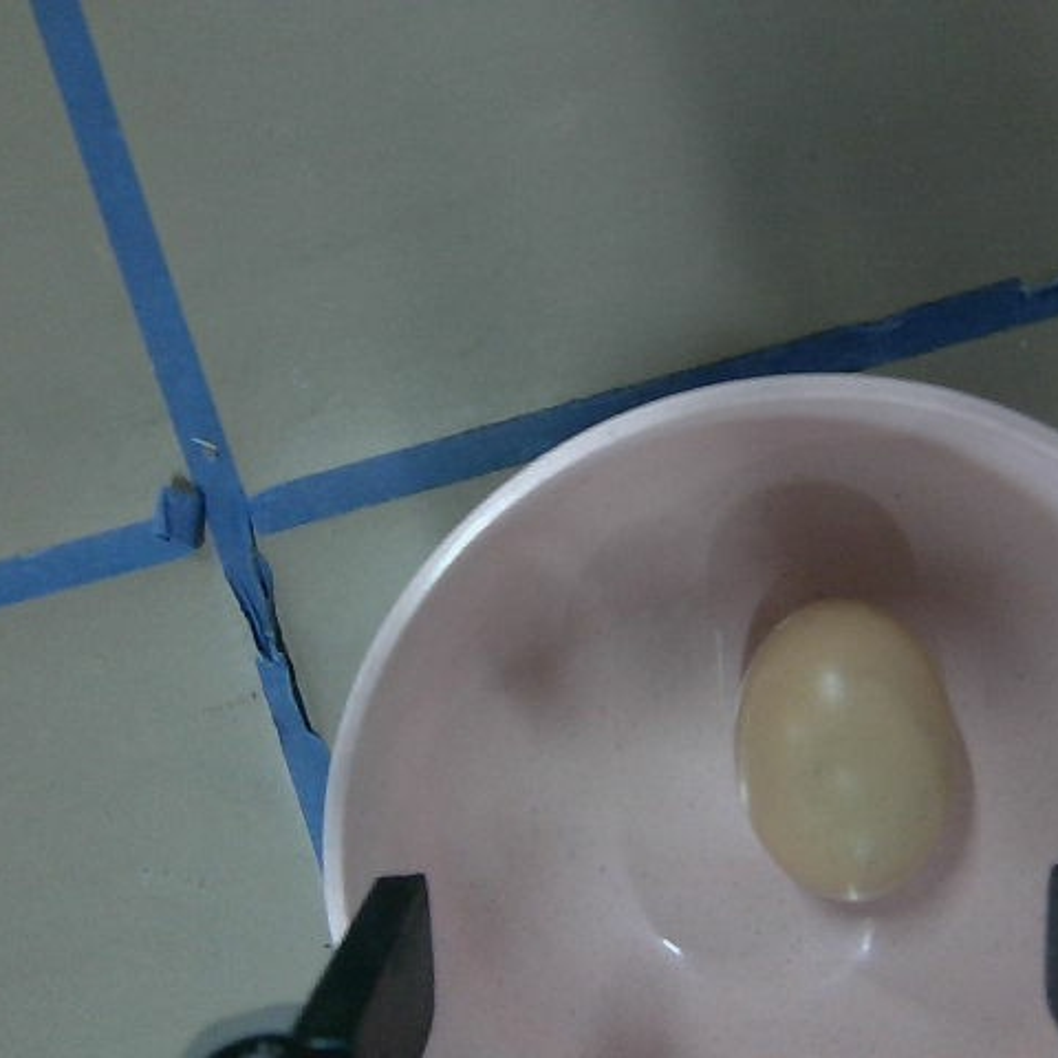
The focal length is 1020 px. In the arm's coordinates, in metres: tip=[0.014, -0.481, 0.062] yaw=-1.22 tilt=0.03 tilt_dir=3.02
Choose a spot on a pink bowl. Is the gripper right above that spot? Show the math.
Pink bowl: pixel (560, 726)
Spot straight below the gripper: (713, 770)
Error right in the picture ≈ -0.032 m
Error up in the picture ≈ 0.012 m
Picture right, in the arm's axes = (cos(yaw), sin(yaw)) = (cos(-1.22), sin(-1.22)) = (0.344, -0.939)
Picture up, in the arm's axes = (-sin(yaw), cos(yaw)) = (0.939, 0.344)
Move = error right · picture right + error up · picture up = -0.032 · (0.344, -0.939) + 0.012 · (0.939, 0.344) = (0.000, 0.034) m
Target = tip + move = (0.014, -0.481) + (0.000, 0.034) = (0.014, -0.447) m
Length of the move = √(0.000² + 0.034²) = 0.034 m
Lined up (within 0.02 m)? 0.034 ≥ 0.02, so no
